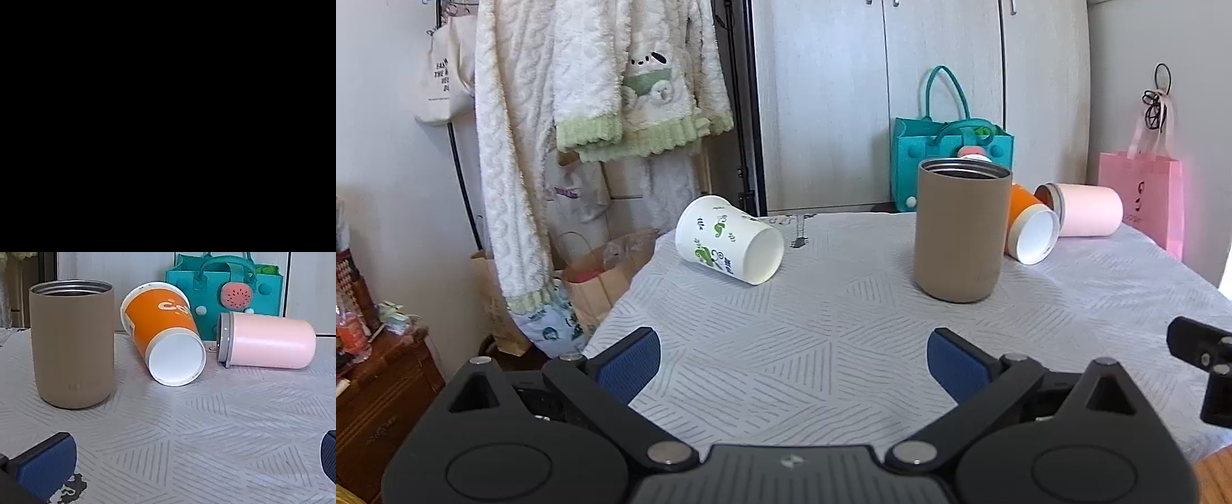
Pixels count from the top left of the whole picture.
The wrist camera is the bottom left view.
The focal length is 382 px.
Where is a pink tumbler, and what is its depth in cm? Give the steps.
Location: (265, 340)
Opposite edges: (218, 339), (316, 342)
Size in pixels = sqrt((316 - 218)^2 + (342 - 339)^2) = 98 px
Physical size: about 11.6 cm
Depth = focal length * physical size / size in pixels = 382 * 11.6 / 98 = 45.2 cm
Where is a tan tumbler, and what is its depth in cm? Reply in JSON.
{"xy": [73, 342], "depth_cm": 29.9}
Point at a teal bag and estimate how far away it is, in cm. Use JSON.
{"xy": [224, 293], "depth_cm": 92.7}
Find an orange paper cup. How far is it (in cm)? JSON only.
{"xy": [165, 332], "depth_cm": 37.2}
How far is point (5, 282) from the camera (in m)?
1.090
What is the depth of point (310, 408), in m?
0.355
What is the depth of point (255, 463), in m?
0.268
